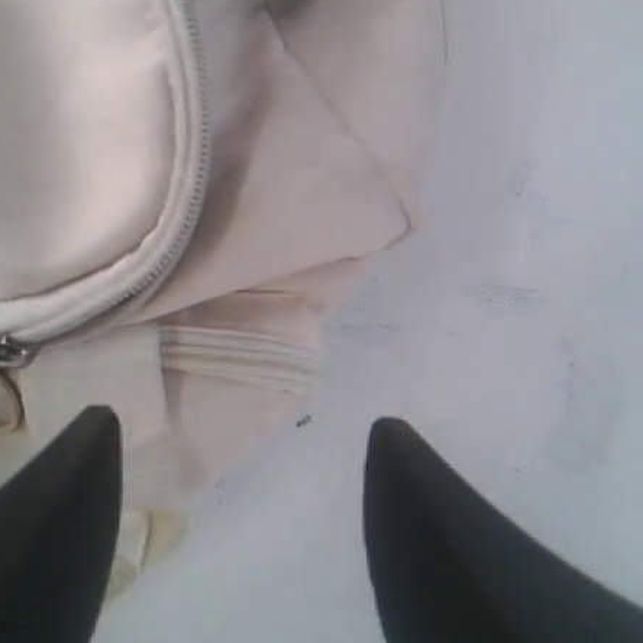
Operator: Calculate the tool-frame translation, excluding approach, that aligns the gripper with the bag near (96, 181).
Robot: 1.3 in left, then 1.4 in up
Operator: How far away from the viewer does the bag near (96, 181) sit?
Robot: Approximately 6.3 in
